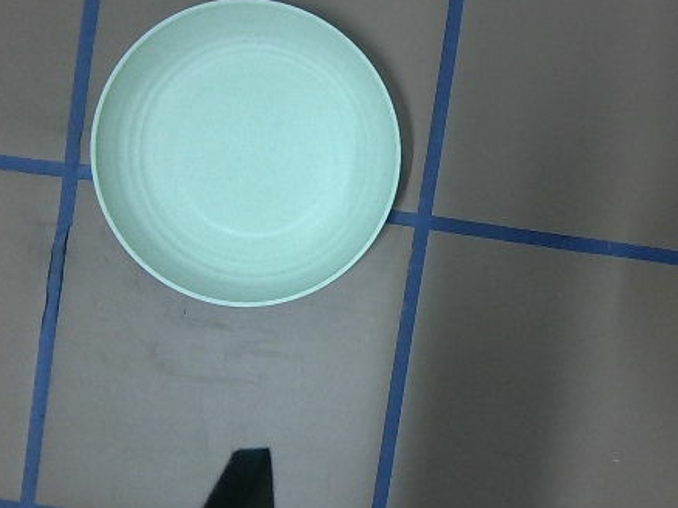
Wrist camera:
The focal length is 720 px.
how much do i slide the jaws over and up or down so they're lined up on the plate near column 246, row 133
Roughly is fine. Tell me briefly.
Move the gripper 14 cm left and 7 cm up.
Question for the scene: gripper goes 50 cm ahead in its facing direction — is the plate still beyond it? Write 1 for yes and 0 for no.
0
